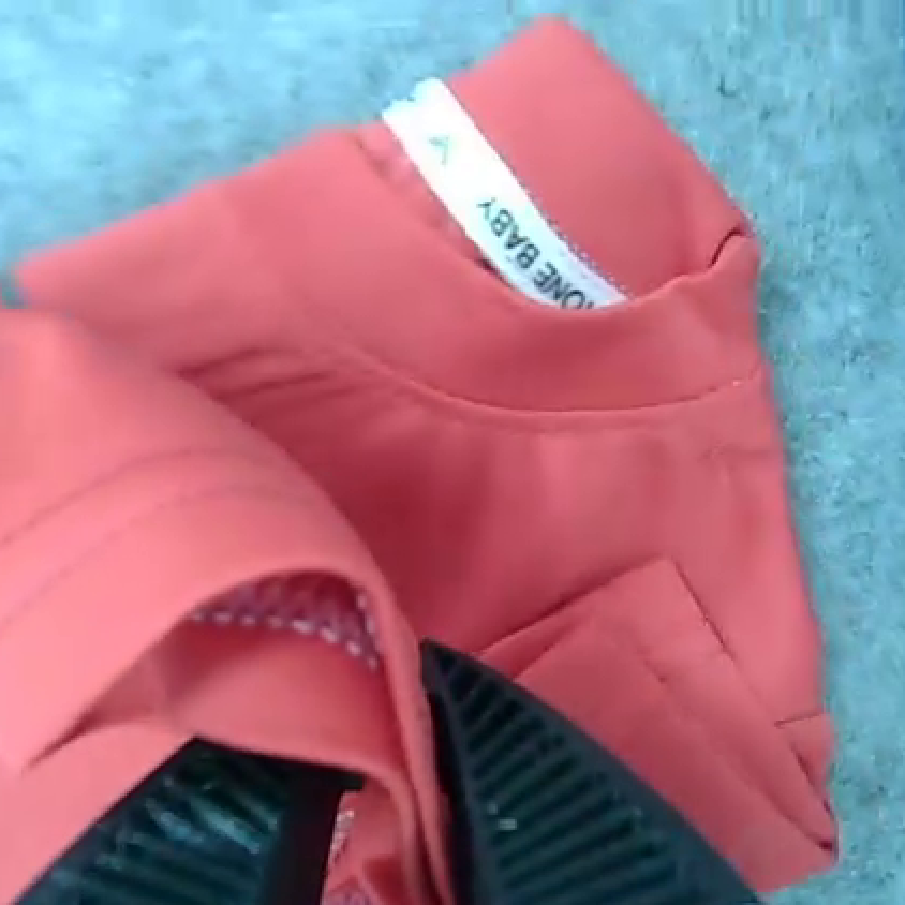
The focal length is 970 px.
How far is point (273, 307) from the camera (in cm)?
14.7
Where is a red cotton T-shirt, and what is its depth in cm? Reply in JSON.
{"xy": [134, 498], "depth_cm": 9.9}
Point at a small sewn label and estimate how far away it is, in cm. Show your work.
Position in the image: (462, 170)
Edges: (404, 99), (580, 307)
Size in the image = sqrt((580 - 404)**2 + (307 - 99)**2) = 272 px
True size ~ 4.1 cm
Depth = focal length * true size / size in the image = 970 * 4.1 / 272 = 14.6 cm
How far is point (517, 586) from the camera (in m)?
0.16
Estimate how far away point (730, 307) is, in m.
0.15
